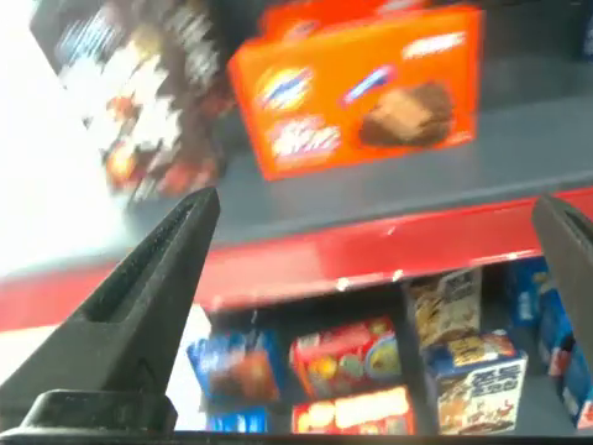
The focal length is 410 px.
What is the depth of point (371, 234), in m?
0.28
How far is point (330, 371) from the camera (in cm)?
62.0
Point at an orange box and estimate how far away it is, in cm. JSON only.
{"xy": [358, 94], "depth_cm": 31.0}
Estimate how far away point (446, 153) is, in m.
0.34
